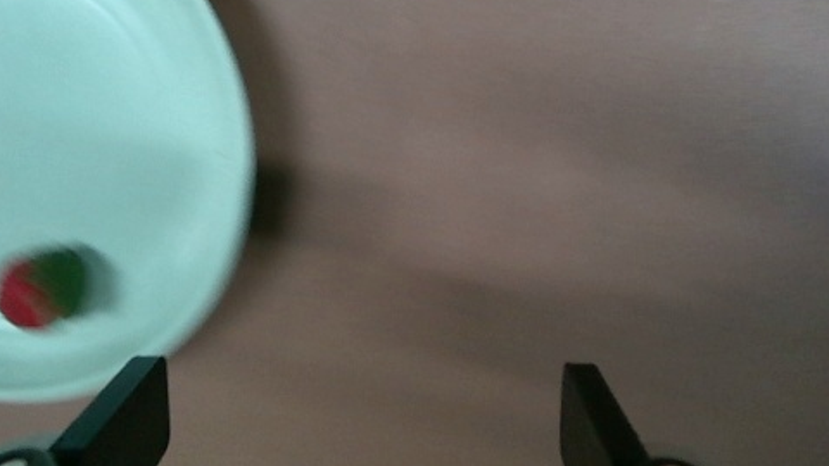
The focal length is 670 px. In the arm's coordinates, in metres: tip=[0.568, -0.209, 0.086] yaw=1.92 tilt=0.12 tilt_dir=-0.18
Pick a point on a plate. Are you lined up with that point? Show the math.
Plate: at (57, 0)
Spot straight below the gripper: (394, 267)
Error right in the image: about -0.116 m
Error up in the image: about 0.102 m
Image right, in the arm's axes = (cos(yaw), sin(yaw)) = (cos(1.92), sin(1.92)) = (-0.342, 0.940)
Image up, in the arm's axes = (-sin(yaw), cos(yaw)) = (-0.940, -0.342)
Move = error right * image right + error up * image up = -0.116 * (-0.342, 0.940) + 0.102 * (-0.940, -0.342) = (-0.056, -0.144) m
Goal = tip + move = (0.568, -0.209) + (-0.056, -0.144) = (0.512, -0.353) m
Length of the move = sqrt((-0.056)^2 + (-0.144)^2) = 0.155 m
Lined up (within 0.02 m)? 0.155 >= 0.02, so no
